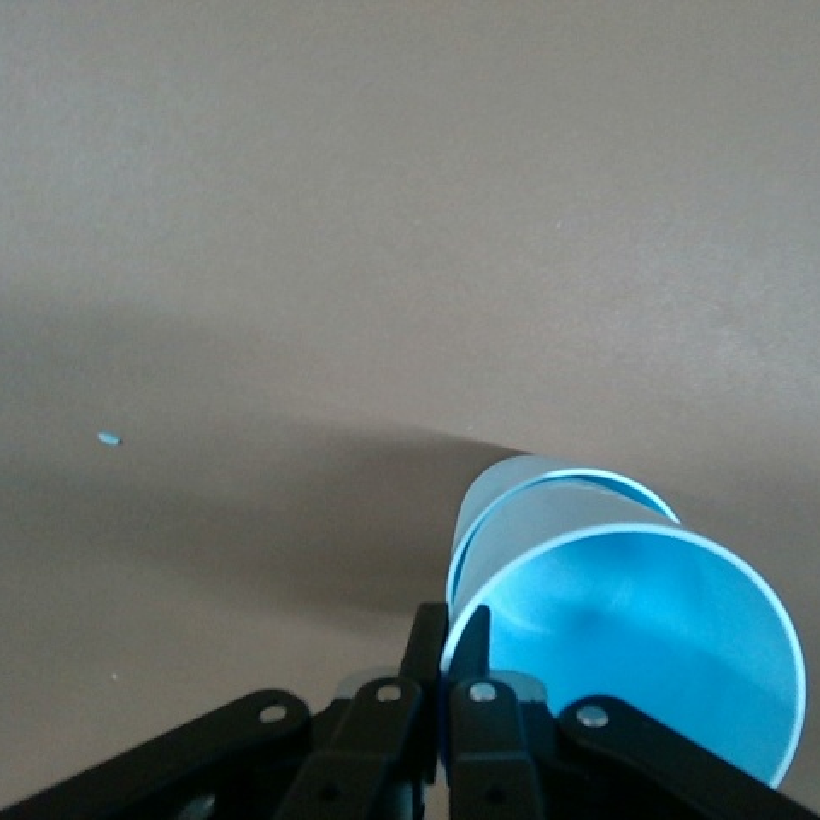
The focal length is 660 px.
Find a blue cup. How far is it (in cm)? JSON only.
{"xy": [612, 602], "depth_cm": 21.2}
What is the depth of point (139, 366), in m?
0.243
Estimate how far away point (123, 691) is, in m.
0.259
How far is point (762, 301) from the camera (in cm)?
27.4
